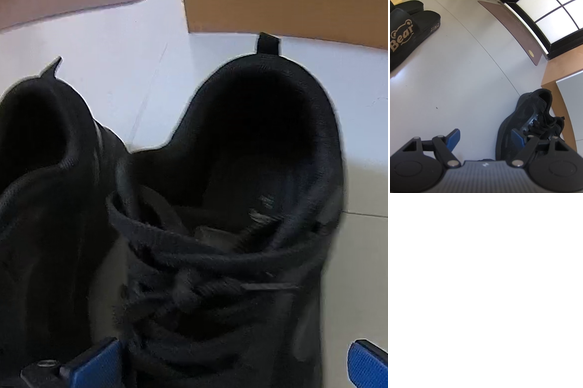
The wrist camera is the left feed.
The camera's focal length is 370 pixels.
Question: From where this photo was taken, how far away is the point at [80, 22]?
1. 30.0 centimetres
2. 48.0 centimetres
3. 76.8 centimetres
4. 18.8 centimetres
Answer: 2. 48.0 centimetres

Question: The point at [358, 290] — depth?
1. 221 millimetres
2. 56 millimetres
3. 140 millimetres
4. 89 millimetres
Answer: 1. 221 millimetres

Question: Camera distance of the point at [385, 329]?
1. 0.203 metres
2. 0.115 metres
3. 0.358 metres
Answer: 1. 0.203 metres

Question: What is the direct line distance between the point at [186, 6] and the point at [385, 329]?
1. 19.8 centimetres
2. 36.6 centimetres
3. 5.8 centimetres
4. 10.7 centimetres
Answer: 2. 36.6 centimetres

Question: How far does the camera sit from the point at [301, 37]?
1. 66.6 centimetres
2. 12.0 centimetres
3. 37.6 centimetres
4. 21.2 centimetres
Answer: 3. 37.6 centimetres

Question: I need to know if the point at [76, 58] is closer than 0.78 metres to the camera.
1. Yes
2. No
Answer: 1. Yes

